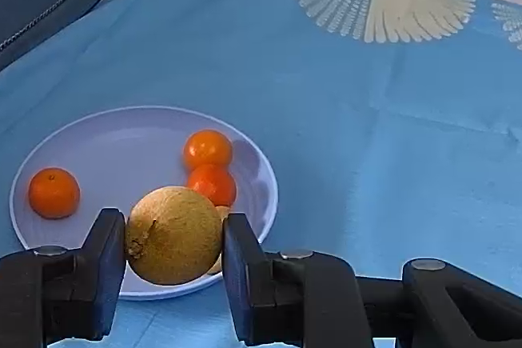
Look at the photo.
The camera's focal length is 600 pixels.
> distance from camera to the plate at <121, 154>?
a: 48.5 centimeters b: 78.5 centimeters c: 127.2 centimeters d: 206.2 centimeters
a
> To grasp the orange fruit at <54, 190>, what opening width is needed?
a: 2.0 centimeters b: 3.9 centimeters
b
